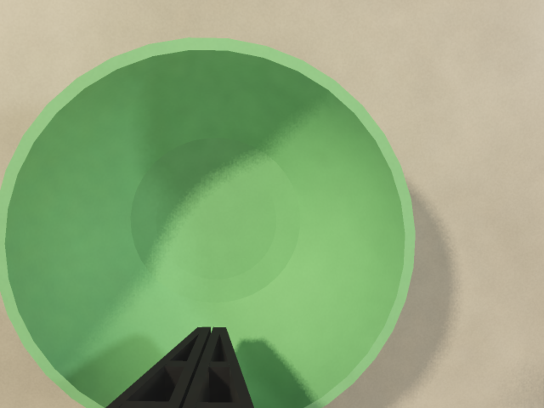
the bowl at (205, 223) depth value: 0.168m.
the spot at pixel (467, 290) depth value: 0.187m.
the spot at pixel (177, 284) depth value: 0.170m.
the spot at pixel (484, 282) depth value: 0.187m.
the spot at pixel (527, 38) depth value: 0.171m.
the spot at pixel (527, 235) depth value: 0.185m.
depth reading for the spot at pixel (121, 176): 0.156m.
